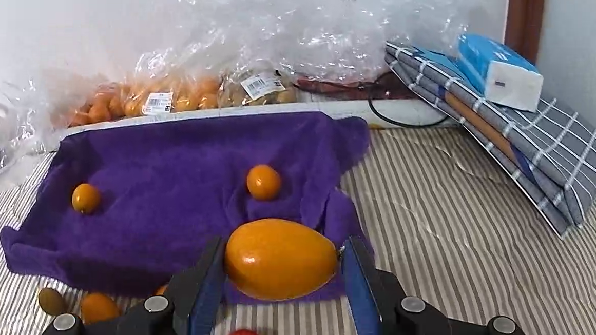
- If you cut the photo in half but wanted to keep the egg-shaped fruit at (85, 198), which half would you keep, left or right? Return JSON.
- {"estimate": "left"}
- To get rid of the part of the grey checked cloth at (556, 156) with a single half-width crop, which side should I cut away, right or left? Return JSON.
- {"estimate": "right"}
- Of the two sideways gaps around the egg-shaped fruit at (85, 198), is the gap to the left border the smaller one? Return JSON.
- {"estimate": "yes"}
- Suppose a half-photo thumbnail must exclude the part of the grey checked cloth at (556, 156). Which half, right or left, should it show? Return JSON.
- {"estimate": "left"}
